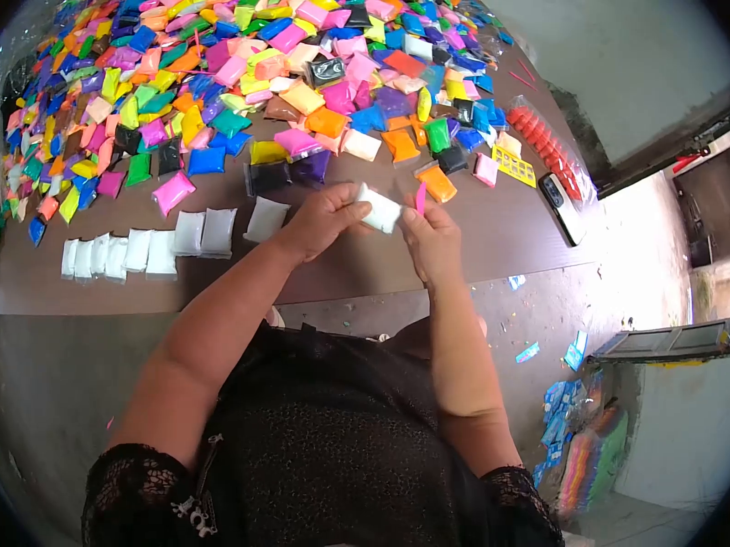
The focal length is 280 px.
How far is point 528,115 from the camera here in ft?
1.604

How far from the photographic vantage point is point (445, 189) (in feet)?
1.407

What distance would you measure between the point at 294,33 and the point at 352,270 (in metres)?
0.423

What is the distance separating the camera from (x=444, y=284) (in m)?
0.357

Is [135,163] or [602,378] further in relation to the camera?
[602,378]

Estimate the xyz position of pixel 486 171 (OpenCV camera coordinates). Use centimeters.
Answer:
(22.7, -18.8, 46.2)

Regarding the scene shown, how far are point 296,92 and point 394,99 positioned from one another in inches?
6.36

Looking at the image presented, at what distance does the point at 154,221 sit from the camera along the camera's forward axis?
0.342 meters

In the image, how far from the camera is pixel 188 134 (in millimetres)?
341

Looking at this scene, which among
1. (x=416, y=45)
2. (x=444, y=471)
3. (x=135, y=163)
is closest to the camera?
(x=444, y=471)

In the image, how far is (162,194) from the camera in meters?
0.336

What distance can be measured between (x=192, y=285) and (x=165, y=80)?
1.195 ft

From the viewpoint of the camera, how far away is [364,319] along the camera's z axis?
3.394 feet

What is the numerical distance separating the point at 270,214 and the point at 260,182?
0.058 m

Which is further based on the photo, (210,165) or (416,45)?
(416,45)

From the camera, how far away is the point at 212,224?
352 mm

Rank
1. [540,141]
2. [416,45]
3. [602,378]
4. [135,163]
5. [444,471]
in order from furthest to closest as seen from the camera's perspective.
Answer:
[602,378]
[540,141]
[416,45]
[135,163]
[444,471]

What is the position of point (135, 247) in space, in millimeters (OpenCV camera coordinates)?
(-347, -37, 317)

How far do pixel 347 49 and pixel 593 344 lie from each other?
1891 mm

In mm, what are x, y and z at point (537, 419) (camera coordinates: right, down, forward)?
(917, 791, 1141)

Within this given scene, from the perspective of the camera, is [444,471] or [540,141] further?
[540,141]

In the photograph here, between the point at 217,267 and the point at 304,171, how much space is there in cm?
18.7

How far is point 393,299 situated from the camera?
1.065m
